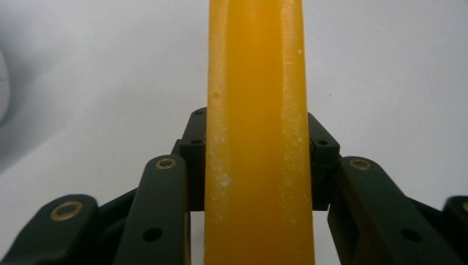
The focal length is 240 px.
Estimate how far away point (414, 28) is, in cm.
22.0
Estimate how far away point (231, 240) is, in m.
0.068
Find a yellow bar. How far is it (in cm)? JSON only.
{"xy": [258, 233], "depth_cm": 6.8}
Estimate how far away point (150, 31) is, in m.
0.196
